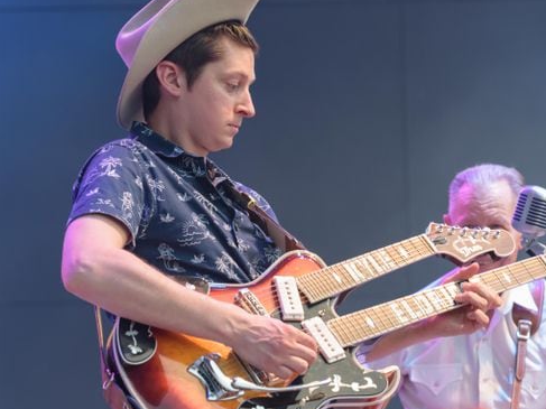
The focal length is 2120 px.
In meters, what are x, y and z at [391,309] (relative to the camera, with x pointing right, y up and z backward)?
(0.25, -0.22, -4.50)

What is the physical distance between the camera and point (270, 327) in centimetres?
381

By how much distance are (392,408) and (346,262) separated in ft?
16.2

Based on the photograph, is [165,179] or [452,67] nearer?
[165,179]

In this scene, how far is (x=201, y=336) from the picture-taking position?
377 centimetres

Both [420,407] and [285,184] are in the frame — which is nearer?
[420,407]

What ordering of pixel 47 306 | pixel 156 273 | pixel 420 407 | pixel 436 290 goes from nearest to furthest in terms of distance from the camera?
pixel 156 273 → pixel 436 290 → pixel 420 407 → pixel 47 306

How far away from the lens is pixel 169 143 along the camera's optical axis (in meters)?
4.38

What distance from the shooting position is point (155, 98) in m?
4.58

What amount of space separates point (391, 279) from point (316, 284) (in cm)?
511

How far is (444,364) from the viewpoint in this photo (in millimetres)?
6565

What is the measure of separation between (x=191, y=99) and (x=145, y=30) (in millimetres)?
170

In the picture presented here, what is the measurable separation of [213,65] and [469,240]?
77cm

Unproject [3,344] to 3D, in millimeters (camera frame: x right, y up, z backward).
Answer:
(-1189, -620, -9406)

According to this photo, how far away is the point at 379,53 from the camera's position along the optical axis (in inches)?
377

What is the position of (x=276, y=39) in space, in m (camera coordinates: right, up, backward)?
(0.02, 0.75, -9.62)

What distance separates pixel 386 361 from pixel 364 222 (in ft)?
9.32

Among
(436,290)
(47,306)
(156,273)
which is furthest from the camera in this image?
(47,306)

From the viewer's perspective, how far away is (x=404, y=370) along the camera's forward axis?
6.68m

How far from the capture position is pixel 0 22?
379 inches

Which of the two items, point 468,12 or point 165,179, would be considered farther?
point 468,12

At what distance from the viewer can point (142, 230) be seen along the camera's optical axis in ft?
13.4

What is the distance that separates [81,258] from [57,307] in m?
5.78
